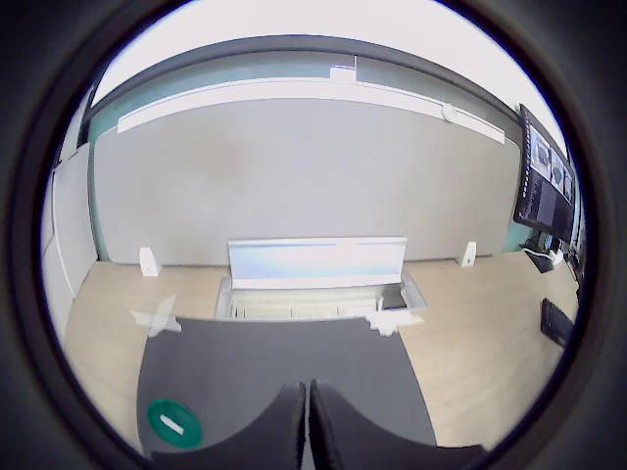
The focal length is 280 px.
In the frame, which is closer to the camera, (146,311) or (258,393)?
(258,393)

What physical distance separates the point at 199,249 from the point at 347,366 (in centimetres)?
31.9

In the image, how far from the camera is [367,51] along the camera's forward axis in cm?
30.1

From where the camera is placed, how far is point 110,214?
387 millimetres

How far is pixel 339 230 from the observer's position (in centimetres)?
46.5

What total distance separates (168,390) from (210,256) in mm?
281

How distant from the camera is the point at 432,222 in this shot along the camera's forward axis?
1.566 ft

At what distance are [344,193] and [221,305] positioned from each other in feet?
0.875

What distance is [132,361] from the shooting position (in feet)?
0.870

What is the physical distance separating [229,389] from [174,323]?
0.152 meters

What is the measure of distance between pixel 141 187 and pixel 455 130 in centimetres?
55.8

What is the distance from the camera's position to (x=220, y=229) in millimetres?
443

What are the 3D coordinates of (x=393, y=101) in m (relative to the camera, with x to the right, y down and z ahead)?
(0.116, -0.214, 0.348)

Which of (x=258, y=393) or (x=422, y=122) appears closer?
(x=258, y=393)

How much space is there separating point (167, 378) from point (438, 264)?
0.561 metres

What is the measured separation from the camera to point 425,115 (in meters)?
0.361

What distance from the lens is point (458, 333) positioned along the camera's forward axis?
37.2 cm

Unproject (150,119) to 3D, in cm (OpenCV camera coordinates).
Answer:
(-27.3, -20.2, 31.0)

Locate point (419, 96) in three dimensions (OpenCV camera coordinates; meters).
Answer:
(0.163, -0.232, 0.341)

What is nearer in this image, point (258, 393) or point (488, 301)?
point (258, 393)

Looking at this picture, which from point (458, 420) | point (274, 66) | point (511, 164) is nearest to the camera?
point (458, 420)

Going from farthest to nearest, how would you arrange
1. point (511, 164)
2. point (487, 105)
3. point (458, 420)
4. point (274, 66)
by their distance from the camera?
point (511, 164) → point (487, 105) → point (274, 66) → point (458, 420)

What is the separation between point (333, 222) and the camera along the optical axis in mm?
457
